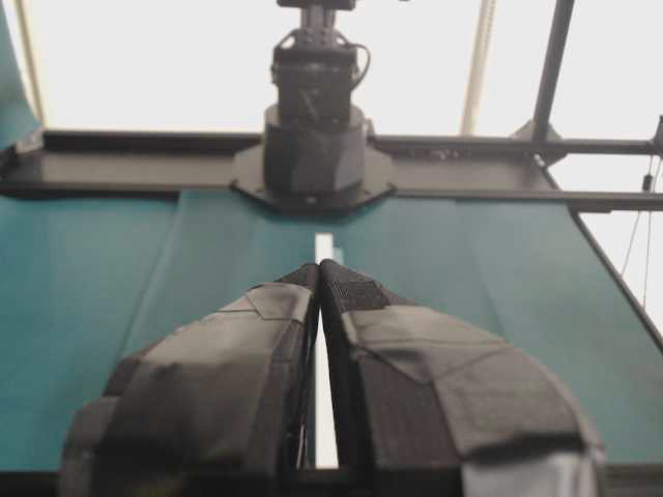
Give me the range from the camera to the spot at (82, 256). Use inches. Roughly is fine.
Somewhere near 24 in.
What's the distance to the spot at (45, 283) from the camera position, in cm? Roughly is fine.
Estimated at 58 cm.
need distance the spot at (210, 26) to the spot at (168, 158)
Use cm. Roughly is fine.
It comes to 36 cm.
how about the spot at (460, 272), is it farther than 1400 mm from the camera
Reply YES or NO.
NO
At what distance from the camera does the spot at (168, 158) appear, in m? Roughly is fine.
The camera is 0.81 m from the spot at (168, 158).
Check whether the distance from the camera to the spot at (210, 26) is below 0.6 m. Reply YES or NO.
NO
